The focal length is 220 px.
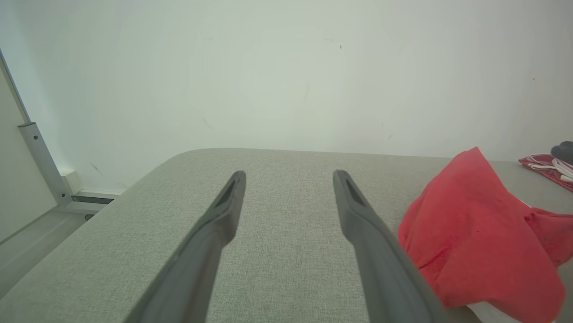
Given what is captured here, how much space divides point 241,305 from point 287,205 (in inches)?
5.91

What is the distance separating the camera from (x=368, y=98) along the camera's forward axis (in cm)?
64.7

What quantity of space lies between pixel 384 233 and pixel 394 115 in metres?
0.69

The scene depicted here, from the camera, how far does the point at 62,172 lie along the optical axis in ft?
2.58

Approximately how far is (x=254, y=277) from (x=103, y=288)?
161 millimetres

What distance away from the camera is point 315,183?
0.38 m

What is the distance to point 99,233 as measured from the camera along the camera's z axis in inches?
11.70

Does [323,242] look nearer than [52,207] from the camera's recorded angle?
Yes

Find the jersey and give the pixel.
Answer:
(474, 233)

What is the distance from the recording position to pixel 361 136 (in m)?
0.70

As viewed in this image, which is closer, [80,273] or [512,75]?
[80,273]

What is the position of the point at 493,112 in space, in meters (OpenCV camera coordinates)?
(0.634, -0.177, 0.638)

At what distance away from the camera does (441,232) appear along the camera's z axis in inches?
8.45

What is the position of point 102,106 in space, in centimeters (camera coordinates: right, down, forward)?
(-61.2, -21.0, 69.7)

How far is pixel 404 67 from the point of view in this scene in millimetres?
606

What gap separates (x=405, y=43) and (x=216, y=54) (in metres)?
0.53

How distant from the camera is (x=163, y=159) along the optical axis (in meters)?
0.76

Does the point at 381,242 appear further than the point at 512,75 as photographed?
No
